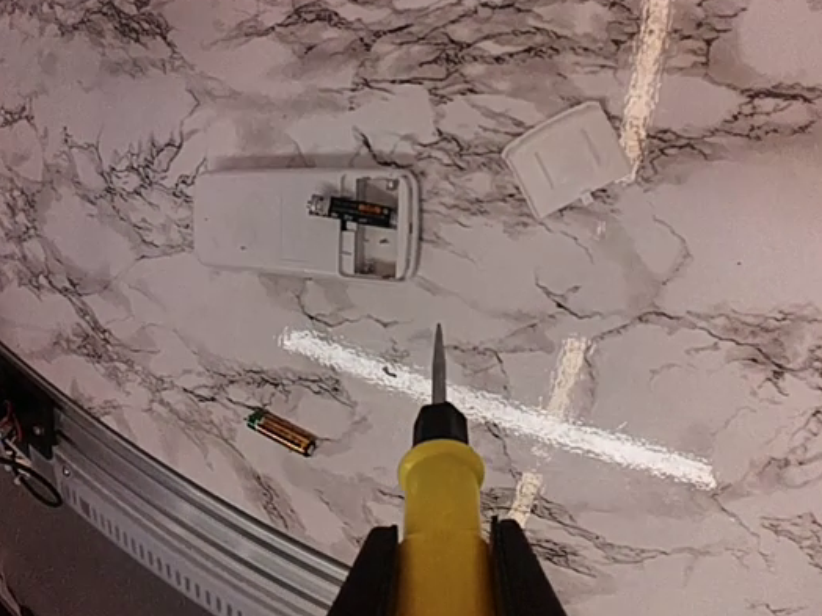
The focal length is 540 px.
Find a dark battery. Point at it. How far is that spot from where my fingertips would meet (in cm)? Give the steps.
Where the fingertips would meet: at (441, 543), depth ≈ 9.4 cm
Dark battery: at (350, 210), depth ≈ 24.3 cm
Forward = object depth − fingertip depth = 24.3 − 9.4 = 14.9 cm
Right of the fingertips ≈ -3.8 cm
Down from the fingertips ≈ -8.0 cm
Total distance = √(forward² + right² + down²) = √(14.9² + (-3.8)² + (-8.0)²) = 17.3 cm
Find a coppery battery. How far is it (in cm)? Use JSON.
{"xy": [270, 425], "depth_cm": 29.8}
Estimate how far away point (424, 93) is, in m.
0.247
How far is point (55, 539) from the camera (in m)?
0.447
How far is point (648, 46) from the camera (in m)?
0.209
